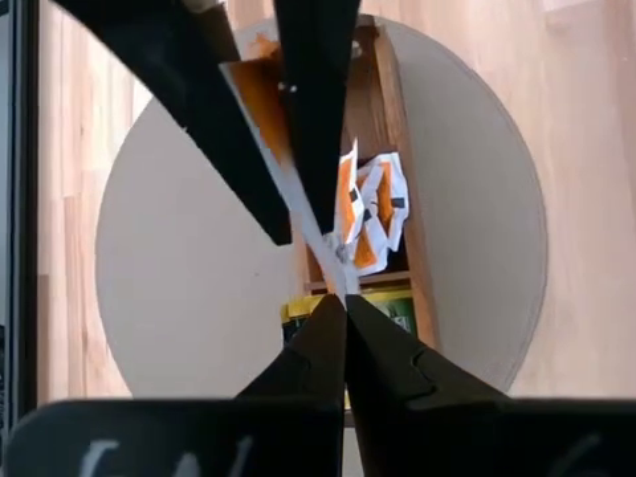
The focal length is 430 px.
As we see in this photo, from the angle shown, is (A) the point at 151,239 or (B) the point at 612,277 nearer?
(B) the point at 612,277

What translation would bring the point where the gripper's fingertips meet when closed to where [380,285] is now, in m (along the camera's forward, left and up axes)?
(0.159, -0.032, -0.009)

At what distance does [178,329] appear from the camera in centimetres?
36.4

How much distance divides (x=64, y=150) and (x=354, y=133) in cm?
30.8

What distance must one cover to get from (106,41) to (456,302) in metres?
0.266

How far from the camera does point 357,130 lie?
32.0cm

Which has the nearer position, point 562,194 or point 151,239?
point 562,194

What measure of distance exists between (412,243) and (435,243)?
0.163 ft

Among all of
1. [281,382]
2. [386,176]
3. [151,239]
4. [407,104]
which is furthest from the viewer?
[151,239]

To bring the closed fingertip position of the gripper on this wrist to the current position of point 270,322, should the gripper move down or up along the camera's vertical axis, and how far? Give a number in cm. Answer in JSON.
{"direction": "down", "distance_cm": 4.6}

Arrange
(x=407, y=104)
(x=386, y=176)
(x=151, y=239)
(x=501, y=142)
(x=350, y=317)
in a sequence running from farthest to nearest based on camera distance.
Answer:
(x=151, y=239)
(x=407, y=104)
(x=501, y=142)
(x=386, y=176)
(x=350, y=317)

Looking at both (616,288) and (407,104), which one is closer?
(616,288)

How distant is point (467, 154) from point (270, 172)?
23.9cm

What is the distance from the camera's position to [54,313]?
41.6 centimetres

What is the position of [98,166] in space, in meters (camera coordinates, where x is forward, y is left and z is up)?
(0.413, 0.215, 0.071)

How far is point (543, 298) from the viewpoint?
273 millimetres

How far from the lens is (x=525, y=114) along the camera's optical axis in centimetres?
28.7

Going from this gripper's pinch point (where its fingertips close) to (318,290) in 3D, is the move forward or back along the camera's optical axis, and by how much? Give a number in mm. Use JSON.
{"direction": "forward", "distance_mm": 162}

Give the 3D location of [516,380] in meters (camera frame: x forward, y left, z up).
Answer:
(0.274, -0.126, -0.091)

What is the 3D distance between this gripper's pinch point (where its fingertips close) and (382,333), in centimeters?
3.0

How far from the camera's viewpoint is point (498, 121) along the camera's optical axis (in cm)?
29.2

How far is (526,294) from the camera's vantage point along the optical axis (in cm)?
27.7

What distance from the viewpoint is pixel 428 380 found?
6.3cm

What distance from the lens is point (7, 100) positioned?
1.444ft

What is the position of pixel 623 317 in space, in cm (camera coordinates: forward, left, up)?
(25.8, -18.2, -4.7)

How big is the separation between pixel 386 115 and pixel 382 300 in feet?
0.376

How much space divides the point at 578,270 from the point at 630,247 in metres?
0.031
